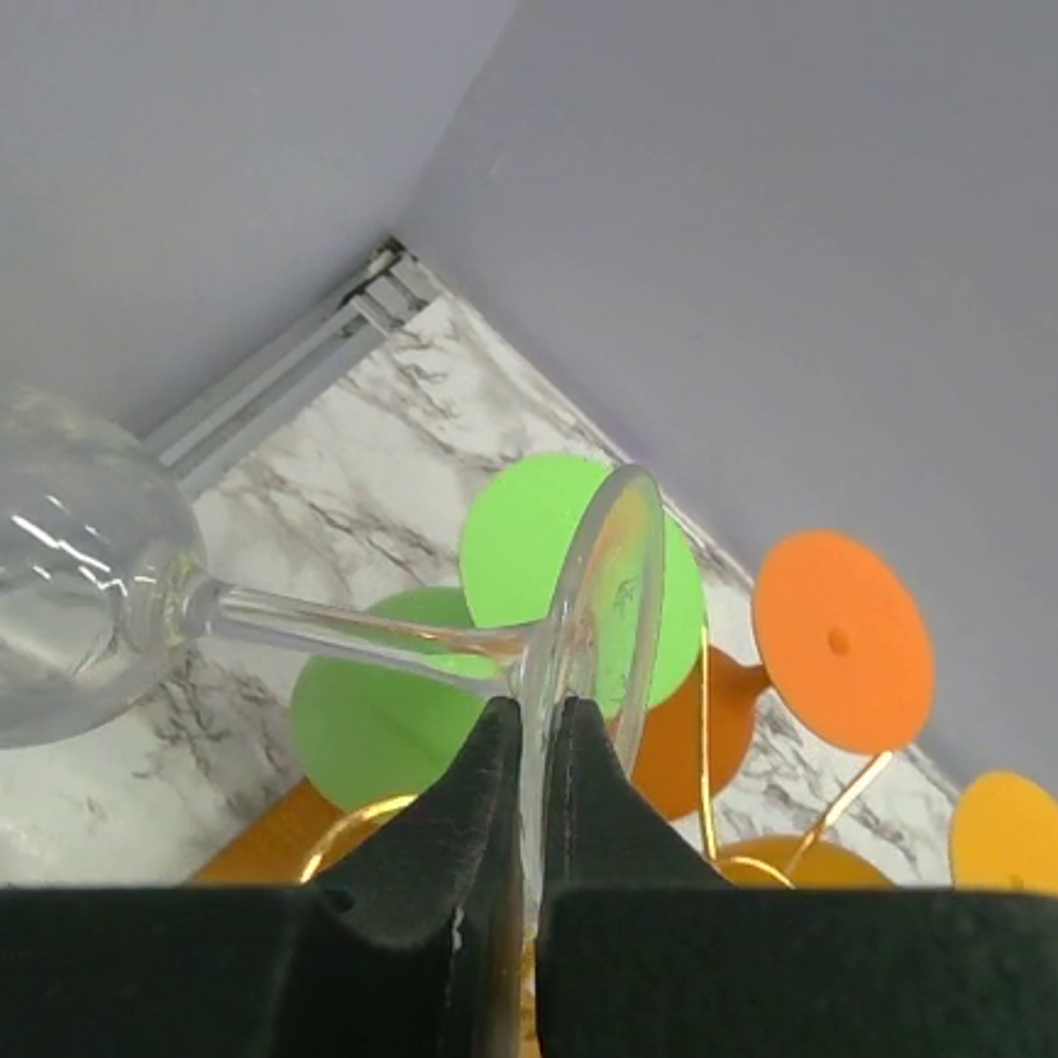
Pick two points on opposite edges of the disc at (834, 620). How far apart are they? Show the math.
True span: about 7.3 cm
Opposite edges: (798, 533), (887, 748)
Apparent span = sqrt((887 - 798)^2 + (748 - 533)^2) = 233 px
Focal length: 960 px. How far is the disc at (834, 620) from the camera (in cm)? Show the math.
Depth = focal length * true span / apparent span = 960 * 7.3 / 233 = 30.1 cm
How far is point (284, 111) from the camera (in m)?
0.406
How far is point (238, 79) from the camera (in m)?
0.352
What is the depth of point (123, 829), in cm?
48.4
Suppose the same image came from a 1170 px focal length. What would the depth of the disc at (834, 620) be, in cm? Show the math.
Depth = focal length * true span / apparent span = 1170 * 7.3 / 233 = 36.7 cm
